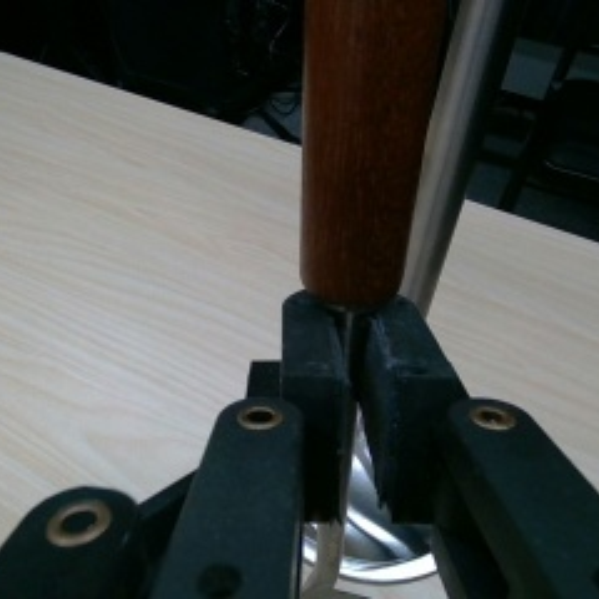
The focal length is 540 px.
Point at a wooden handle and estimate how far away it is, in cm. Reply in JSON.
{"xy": [373, 38], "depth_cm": 7.0}
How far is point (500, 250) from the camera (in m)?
0.456
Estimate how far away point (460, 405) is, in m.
0.074
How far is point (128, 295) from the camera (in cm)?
39.7
